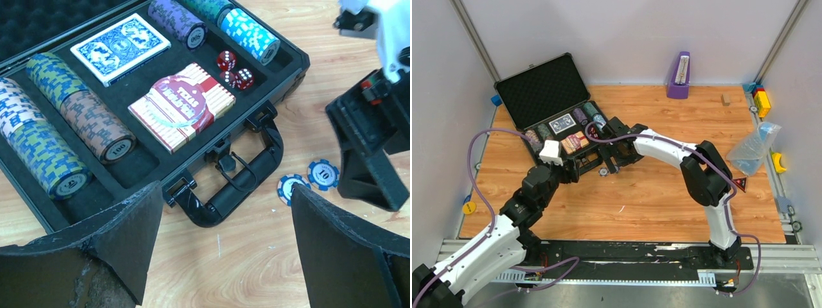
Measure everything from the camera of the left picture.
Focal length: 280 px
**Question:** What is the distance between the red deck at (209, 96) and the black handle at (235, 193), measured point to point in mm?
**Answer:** 104 mm

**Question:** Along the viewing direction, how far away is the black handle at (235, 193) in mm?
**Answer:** 284 mm

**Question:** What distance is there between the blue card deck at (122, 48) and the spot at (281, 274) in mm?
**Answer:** 296 mm

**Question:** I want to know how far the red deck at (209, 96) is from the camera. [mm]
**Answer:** 288 mm

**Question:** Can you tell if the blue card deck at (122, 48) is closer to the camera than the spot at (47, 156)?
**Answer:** No

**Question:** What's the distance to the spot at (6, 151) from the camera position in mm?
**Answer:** 268 mm

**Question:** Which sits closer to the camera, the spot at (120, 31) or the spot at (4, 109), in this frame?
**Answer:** The spot at (4, 109)

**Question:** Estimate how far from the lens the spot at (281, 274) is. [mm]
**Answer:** 270 mm

